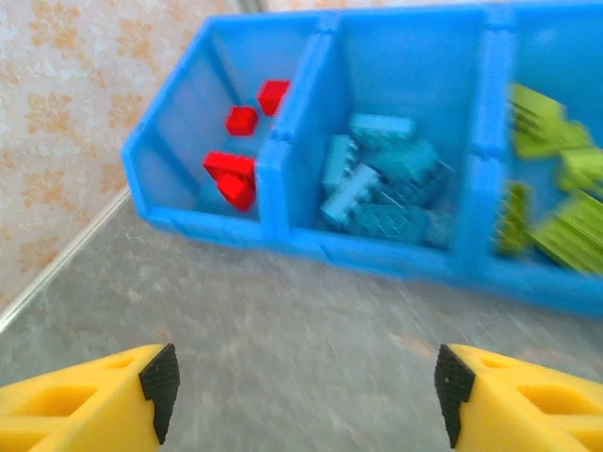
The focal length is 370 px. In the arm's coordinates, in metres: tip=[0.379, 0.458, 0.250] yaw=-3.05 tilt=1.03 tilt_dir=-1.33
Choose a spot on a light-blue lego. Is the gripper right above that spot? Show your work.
Light-blue lego: at (361, 187)
Spot straight below the gripper: (376, 421)
Offset right in the picture: about 0.008 m, ignoring height (the point only appears left of the landing spot because of the viewpoint)
Offset up in the picture: about 0.193 m
Picture right, in the arm's axes = (cos(yaw), sin(yaw)) = (cos(-3.05), sin(-3.05)) = (-0.996, -0.091)
Picture up, in the arm's axes = (-sin(yaw), cos(yaw)) = (0.091, -0.996)
Move = offset right * picture right + offset up * picture up = 0.008 * (-0.996, -0.091) + 0.193 * (0.091, -0.996) = (0.010, -0.193) m
New position = tip + move = (0.379, 0.458) + (0.010, -0.193) = (0.389, 0.265) m
Distance to move = sqrt(0.010^2 + (-0.193)^2) = 0.193 m
Lined up (within 0.02 m)? 0.193 >= 0.02, so no
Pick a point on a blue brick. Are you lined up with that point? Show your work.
Blue brick: at (375, 132)
Spot straight below the gripper: (376, 421)
Offset right in the picture: about 0.028 m
Offset up in the picture: about 0.263 m
Picture right, in the arm's axes = (cos(yaw), sin(yaw)) = (cos(-3.05), sin(-3.05)) = (-0.996, -0.091)
Picture up, in the arm's axes = (-sin(yaw), cos(yaw)) = (0.091, -0.996)
Move = offset right * picture right + offset up * picture up = 0.028 * (-0.996, -0.091) + 0.263 * (0.091, -0.996) = (-0.004, -0.264) m
New position = tip + move = (0.379, 0.458) + (-0.004, -0.264) = (0.375, 0.194) m
Distance to move = sqrt((-0.004)^2 + (-0.264)^2) = 0.264 m
Lined up (within 0.02 m)? 0.264 >= 0.02, so no
